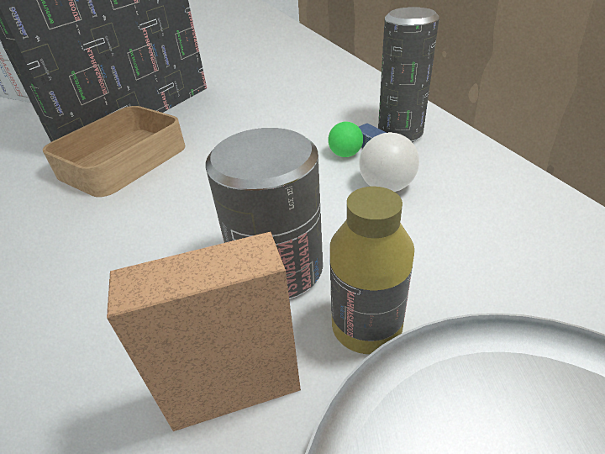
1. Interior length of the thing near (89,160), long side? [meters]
Approximately 0.123 meters
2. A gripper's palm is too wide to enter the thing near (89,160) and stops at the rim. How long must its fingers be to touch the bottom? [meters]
Approximately 0.032 meters
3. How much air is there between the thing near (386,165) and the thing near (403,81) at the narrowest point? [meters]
Approximately 0.057 meters
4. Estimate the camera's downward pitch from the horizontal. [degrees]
Approximately 40°
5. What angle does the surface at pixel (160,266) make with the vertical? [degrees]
Approximately 90°
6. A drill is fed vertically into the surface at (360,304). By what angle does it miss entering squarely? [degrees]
Approximately 90°
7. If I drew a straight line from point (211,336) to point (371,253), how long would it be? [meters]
Approximately 0.094 meters
